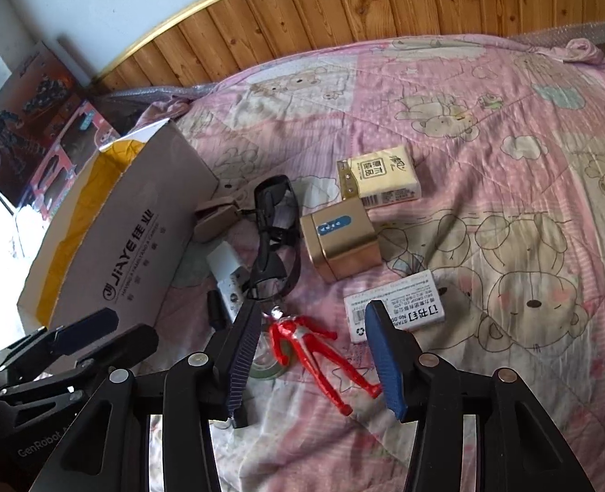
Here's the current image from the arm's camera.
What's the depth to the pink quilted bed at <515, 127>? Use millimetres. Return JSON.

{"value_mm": 240}

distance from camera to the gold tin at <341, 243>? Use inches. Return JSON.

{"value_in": 7.8}

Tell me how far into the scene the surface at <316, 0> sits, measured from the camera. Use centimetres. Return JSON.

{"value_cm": 37.5}

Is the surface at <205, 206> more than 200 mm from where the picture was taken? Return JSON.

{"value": true}

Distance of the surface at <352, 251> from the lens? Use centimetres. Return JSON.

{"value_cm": 20.0}

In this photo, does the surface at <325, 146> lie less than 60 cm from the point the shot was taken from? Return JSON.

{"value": true}

